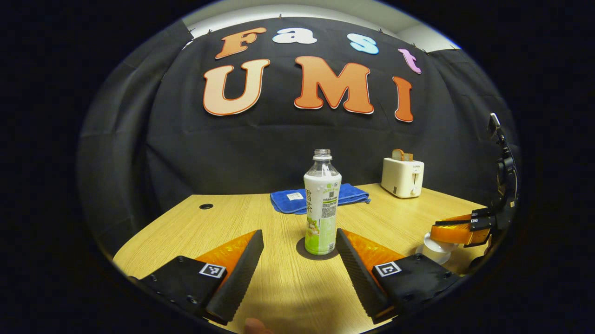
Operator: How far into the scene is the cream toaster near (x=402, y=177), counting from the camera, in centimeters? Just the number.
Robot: 46.2
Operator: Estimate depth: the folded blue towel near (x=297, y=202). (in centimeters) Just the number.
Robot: 49.1
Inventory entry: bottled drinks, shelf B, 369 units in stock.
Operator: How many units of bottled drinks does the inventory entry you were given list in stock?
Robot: The entry lists 369 units in stock.
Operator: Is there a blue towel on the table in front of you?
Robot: Yes, there is a blue towel on the table.
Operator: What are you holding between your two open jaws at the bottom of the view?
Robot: Nothing
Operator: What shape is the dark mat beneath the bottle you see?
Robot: Round
